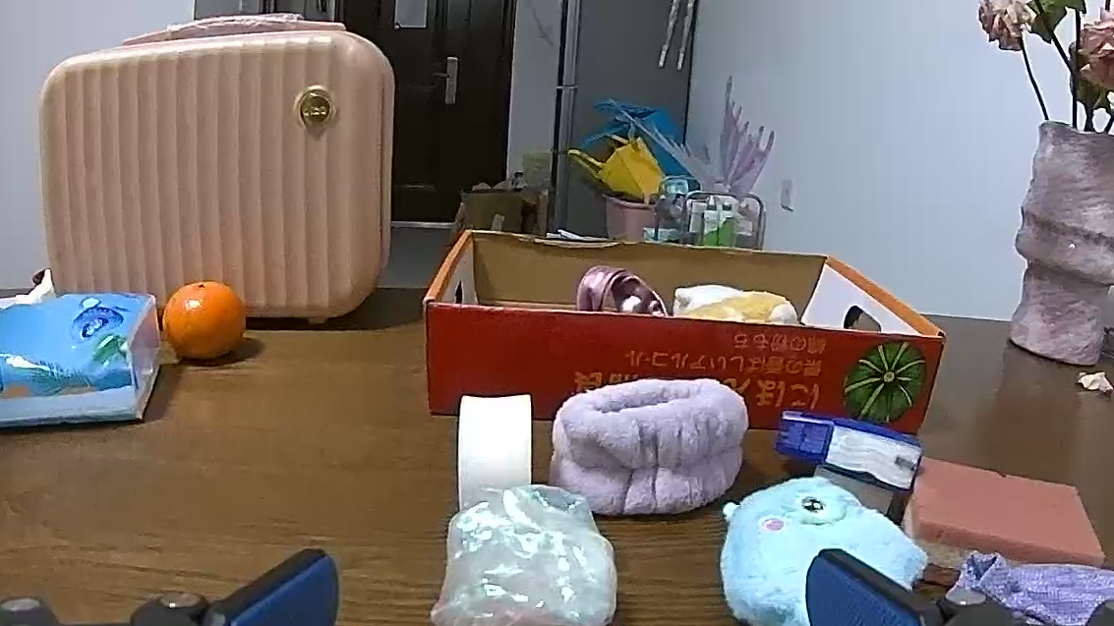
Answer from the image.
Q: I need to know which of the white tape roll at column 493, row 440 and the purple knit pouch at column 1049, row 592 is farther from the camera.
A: white tape roll
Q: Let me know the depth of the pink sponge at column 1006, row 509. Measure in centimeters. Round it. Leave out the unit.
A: 30
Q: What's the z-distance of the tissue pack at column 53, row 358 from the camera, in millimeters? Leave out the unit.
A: 359
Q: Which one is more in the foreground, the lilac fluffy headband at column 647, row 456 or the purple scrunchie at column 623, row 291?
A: lilac fluffy headband
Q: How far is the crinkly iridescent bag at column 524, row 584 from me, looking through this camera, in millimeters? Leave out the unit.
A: 224
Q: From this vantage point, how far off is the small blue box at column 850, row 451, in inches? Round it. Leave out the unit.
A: 13
